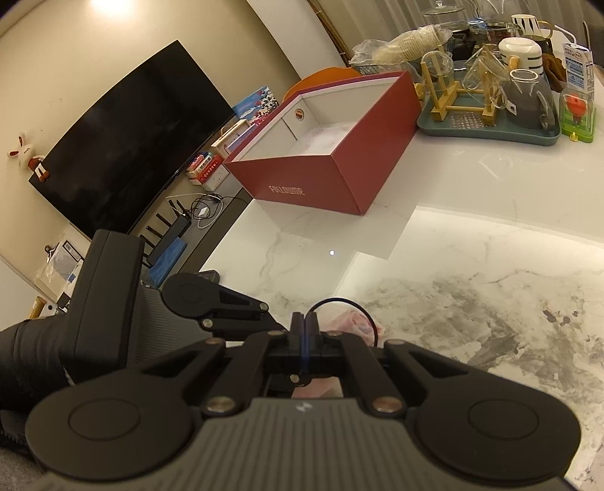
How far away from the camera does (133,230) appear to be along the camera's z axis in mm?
1443

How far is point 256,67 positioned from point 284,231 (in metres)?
1.885

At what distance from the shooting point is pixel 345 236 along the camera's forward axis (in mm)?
366

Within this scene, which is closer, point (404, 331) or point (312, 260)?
point (404, 331)

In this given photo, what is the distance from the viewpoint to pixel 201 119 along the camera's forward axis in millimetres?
1503

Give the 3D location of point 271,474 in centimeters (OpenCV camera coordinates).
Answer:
(-0.6, 3.6, 3.8)

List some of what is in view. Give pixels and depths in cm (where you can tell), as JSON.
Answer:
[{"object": "band", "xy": [339, 300]}, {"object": "open red box", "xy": [321, 181], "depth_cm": 35.7}, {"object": "pink bag", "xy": [357, 321], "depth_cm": 28.3}, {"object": "teal tray", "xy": [487, 132], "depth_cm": 31.9}]

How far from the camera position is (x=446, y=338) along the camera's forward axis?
22.8cm

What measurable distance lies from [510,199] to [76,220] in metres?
1.744

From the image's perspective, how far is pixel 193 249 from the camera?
1.371 metres

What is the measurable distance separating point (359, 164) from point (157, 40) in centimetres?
180.5

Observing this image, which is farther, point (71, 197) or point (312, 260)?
point (71, 197)

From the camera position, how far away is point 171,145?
4.692 feet

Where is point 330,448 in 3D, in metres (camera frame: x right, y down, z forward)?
(0.005, 0.035, 0.045)

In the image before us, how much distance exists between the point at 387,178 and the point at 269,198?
8.46 inches

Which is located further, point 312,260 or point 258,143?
point 258,143

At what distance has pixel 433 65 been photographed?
0.359m

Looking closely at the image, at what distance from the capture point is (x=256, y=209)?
20.39 inches
